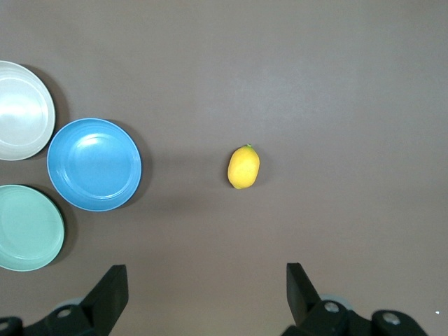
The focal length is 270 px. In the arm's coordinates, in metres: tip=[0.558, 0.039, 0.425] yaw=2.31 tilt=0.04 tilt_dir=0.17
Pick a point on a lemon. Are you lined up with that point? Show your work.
Lemon: pixel (243, 166)
Going straight down, the gripper lands at: (223, 166)
Offset right in the image ≈ 0.038 m
Offset up in the image ≈ 0.010 m
Image right, in the arm's axes = (cos(yaw), sin(yaw)) = (cos(2.31), sin(2.31)) = (-0.674, 0.739)
Image up, in the arm's axes = (-sin(yaw), cos(yaw)) = (-0.739, -0.674)
Move = offset right * image right + offset up * image up = 0.038 * (-0.674, 0.739) + 0.010 * (-0.739, -0.674) = (-0.033, 0.021) m
Goal = tip + move = (0.558, 0.039) + (-0.033, 0.021) = (0.525, 0.060) m
Length of the move = sqrt((-0.033)^2 + 0.021^2) = 0.039 m
Lined up (within 0.02 m)? 0.039 >= 0.02, so no
